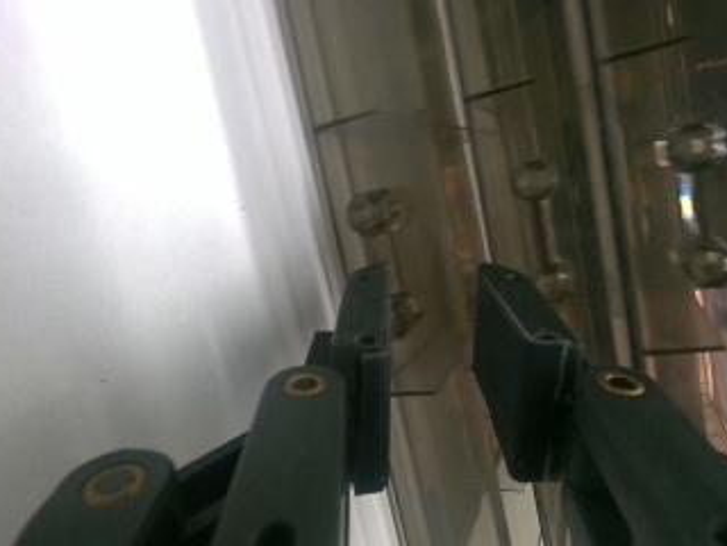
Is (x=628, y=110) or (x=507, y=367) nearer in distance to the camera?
(x=507, y=367)

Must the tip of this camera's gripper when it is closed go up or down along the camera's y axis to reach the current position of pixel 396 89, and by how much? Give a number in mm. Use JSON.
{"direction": "up", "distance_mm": 49}

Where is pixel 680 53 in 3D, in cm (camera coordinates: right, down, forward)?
(6.9, -4.8, 10.4)

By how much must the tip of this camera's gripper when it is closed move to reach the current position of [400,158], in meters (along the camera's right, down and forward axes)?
(-0.004, -0.034, 0.004)

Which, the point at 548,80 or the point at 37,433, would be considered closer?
the point at 37,433

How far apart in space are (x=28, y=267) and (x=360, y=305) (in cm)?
4.7

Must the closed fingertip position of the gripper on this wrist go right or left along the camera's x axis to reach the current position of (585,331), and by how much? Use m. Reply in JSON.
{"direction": "right", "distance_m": 0.038}

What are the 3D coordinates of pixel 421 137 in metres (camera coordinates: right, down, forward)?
(0.014, -0.032, 0.115)

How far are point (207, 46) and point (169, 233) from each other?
0.042 metres

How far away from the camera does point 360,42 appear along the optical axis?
0.383ft

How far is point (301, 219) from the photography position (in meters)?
0.123

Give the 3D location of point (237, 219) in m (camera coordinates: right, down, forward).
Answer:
(-0.026, -0.011, 0.103)

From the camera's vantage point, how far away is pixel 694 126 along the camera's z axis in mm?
105

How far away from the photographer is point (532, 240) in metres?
0.113

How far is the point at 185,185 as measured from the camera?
0.092 meters

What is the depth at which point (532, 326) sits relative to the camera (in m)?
0.073

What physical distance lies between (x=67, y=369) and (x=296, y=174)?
7.1 centimetres

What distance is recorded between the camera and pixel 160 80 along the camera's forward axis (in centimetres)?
9.0

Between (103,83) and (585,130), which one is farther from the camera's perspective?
(585,130)

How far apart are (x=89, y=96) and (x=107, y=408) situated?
0.047m

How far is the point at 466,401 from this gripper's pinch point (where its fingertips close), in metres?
0.026

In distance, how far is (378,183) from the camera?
11.5cm

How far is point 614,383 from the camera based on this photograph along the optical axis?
2.49 inches
